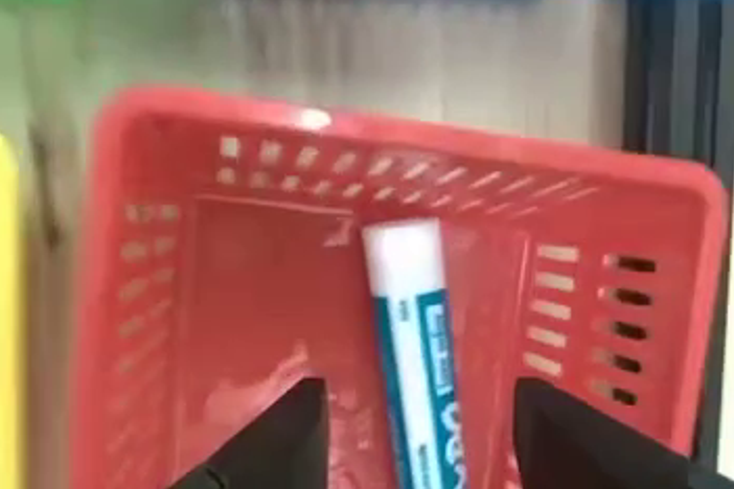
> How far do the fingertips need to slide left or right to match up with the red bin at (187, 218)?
Left 49 mm.
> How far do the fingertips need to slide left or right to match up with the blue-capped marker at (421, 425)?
Right 5 mm.
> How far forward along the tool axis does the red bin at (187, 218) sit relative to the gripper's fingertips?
55 mm.
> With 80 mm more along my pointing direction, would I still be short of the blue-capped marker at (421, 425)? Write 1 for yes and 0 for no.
0
